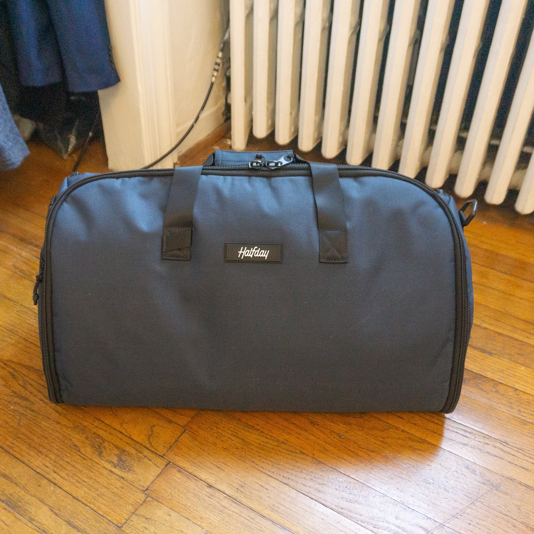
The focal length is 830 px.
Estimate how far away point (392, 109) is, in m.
1.471
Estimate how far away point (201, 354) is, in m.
1.083
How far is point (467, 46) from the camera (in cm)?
134.6
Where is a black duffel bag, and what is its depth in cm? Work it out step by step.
Pixel: (254, 288)
Endpoints: (37, 285), (469, 291)
Span in the image = √((469 − 37)² + (291 − 285)²) = 432 px
Actual span ≈ 56.0 cm
Depth = focal length × actual span / span in the image = 830 × 56.0 / 432 = 107.6 cm
